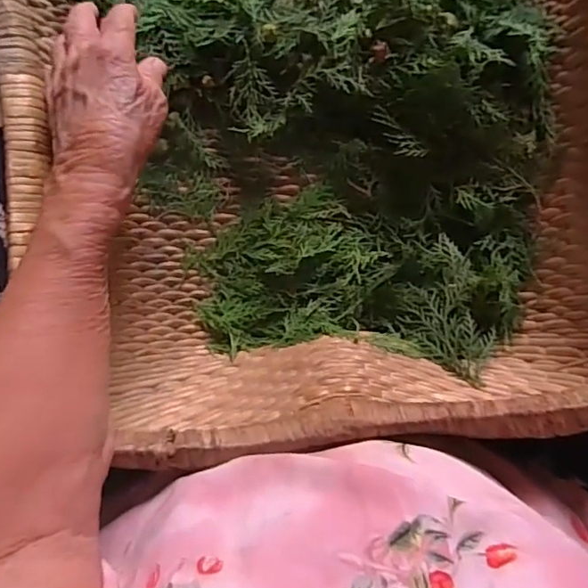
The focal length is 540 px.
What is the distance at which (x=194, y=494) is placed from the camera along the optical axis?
0.304 m

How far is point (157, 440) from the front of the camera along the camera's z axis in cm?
32.2

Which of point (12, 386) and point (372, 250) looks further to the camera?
point (372, 250)

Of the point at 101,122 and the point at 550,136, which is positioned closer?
the point at 101,122

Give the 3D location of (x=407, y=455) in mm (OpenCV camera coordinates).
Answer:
(63, 89, 317)

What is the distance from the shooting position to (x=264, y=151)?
427 mm

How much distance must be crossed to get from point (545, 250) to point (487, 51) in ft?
0.488

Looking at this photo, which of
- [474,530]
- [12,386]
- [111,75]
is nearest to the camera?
[12,386]

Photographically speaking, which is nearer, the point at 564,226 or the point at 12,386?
the point at 12,386

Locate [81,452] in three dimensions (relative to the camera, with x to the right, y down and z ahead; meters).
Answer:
(-0.104, 0.075, 0.270)

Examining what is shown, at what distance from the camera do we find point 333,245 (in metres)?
0.433

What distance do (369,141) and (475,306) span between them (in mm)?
148

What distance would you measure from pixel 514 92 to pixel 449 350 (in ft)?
0.638

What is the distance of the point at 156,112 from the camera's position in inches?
12.62

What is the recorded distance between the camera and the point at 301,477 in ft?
0.977

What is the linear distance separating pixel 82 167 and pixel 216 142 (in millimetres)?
157

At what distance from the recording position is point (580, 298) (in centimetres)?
37.3

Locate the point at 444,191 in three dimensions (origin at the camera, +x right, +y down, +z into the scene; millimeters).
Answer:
(115, -81, 414)

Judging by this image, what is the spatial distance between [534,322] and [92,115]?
1.082 ft

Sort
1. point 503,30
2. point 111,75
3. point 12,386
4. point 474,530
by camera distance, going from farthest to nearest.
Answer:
1. point 503,30
2. point 111,75
3. point 474,530
4. point 12,386

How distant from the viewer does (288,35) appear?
406 mm

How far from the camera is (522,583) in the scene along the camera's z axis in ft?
0.828

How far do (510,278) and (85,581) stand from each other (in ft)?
1.083
